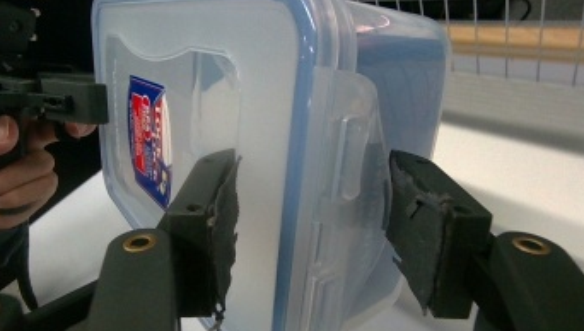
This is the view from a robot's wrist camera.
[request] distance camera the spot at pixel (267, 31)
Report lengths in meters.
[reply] 0.086 meters.
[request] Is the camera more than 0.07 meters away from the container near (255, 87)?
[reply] Yes.
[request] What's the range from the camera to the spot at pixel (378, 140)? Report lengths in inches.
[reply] 3.8 inches.
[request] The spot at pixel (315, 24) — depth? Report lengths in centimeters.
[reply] 7.6 centimeters.
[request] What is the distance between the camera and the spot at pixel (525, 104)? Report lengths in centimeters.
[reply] 31.4 centimeters.
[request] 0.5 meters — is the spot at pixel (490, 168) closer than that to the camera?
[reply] Yes.
